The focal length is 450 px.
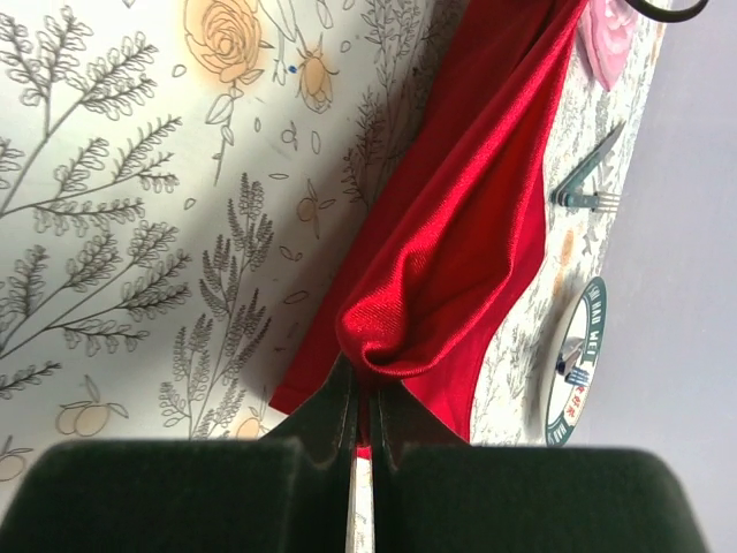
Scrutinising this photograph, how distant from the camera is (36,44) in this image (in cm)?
10.0

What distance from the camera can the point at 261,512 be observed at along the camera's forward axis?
0.031m

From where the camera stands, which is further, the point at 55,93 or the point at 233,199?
the point at 233,199

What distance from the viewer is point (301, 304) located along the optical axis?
0.183 metres

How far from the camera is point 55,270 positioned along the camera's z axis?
113 mm

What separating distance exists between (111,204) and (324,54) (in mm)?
92

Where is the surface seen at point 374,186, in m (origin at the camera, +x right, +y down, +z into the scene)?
(0.003, -0.042, 0.202)

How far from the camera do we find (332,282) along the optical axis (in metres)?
0.192

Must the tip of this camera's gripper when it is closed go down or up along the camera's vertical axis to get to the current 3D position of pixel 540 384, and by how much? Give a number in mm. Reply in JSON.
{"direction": "down", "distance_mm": 87}

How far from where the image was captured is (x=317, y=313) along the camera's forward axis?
18.8 cm

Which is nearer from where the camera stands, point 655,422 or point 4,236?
point 4,236

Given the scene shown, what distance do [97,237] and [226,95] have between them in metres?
0.057

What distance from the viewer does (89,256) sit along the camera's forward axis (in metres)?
0.118

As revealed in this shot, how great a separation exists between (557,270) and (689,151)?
0.313 metres

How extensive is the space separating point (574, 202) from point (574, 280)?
0.387 feet

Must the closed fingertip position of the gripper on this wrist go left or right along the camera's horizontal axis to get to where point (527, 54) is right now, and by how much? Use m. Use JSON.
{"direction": "right", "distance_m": 0.052}

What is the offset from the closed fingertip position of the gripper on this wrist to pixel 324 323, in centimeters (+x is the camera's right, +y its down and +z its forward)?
(-1.7, -0.2, 3.5)

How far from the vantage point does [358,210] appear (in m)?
0.197

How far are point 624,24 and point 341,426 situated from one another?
1.468ft

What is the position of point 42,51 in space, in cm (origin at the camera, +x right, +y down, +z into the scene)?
(-7.4, -5.2, 10.1)

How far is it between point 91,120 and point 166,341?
0.217 feet

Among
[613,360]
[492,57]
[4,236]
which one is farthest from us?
[613,360]

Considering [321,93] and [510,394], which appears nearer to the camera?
[321,93]

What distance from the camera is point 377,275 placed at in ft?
0.379

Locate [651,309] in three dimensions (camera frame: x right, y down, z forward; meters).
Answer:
(0.362, 0.036, 0.575)

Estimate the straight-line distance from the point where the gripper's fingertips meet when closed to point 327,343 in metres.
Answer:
0.034

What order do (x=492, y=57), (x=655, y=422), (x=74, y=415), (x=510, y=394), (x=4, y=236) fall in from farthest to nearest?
(x=655, y=422), (x=510, y=394), (x=492, y=57), (x=74, y=415), (x=4, y=236)
